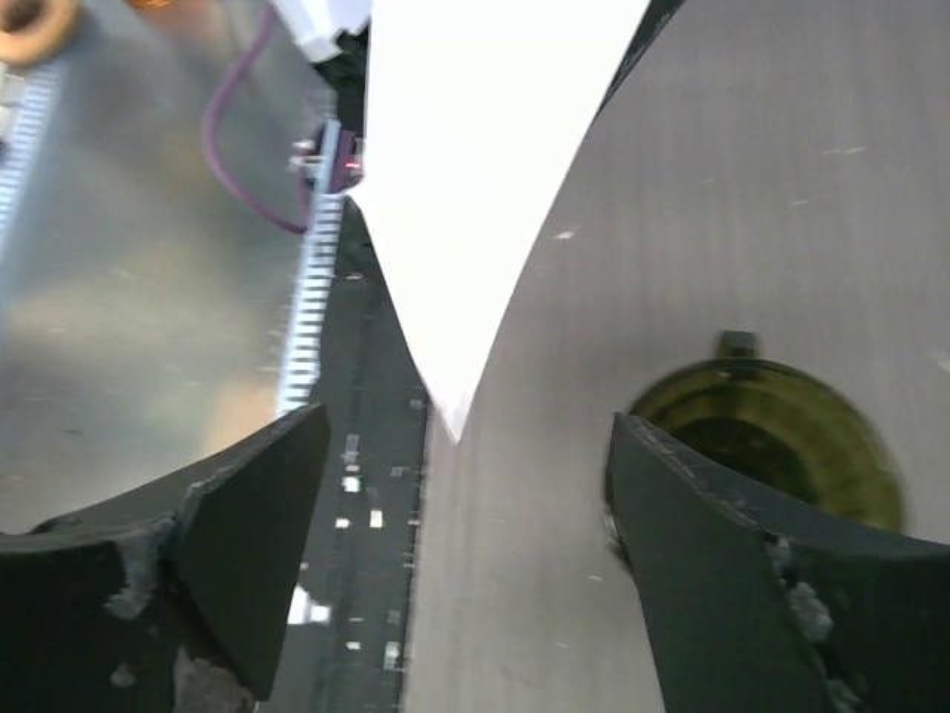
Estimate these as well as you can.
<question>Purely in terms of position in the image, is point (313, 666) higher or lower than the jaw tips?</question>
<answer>lower</answer>
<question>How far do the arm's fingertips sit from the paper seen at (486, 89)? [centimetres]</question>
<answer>7.9</answer>
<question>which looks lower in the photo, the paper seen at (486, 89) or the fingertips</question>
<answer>the fingertips</answer>
